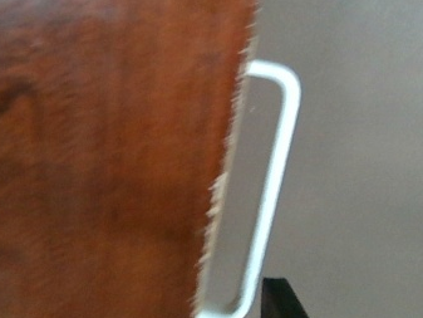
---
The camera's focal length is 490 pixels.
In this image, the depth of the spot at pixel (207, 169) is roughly 0.23 m.
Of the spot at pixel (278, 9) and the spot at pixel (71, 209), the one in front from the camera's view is the spot at pixel (71, 209).
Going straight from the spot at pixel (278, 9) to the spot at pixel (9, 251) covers 0.29 m.
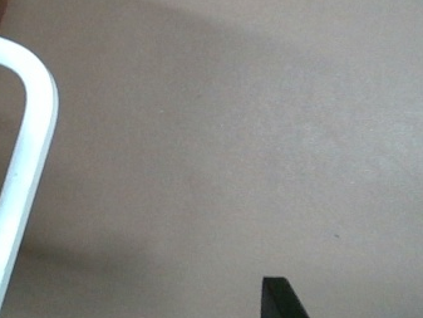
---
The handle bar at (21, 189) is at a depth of 0.13 m.
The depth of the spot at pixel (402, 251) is 0.31 m.
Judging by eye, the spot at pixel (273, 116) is 0.30 m from the camera.
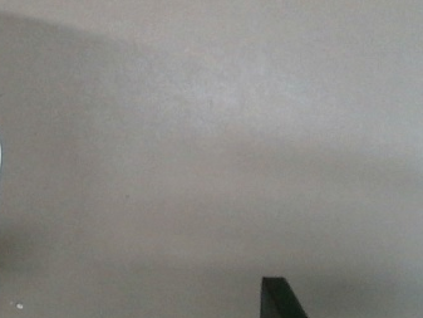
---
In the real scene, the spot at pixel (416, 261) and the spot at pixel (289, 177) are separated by 0.16 m, point to point.
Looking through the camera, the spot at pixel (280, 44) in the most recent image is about 0.40 m away.
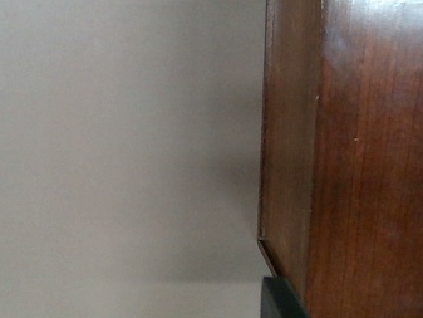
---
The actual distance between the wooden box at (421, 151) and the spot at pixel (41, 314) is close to 0.54 m.
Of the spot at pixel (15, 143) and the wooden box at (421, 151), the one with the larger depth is the spot at pixel (15, 143).
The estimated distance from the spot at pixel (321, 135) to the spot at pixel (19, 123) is 0.39 m.
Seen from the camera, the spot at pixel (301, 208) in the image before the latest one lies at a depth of 0.42 m.
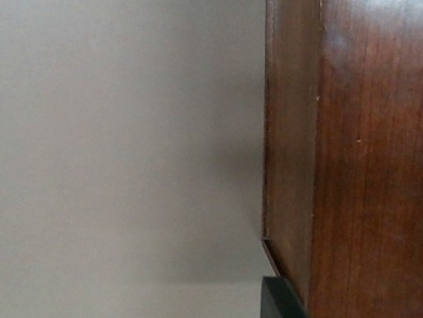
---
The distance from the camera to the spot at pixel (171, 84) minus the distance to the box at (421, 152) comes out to 0.17 m.
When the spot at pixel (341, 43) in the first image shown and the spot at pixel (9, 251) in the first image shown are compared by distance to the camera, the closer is the spot at pixel (9, 251) in the first image shown.
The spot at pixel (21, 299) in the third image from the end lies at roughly 0.33 m from the camera.
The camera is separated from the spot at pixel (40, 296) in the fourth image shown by 0.69 m.
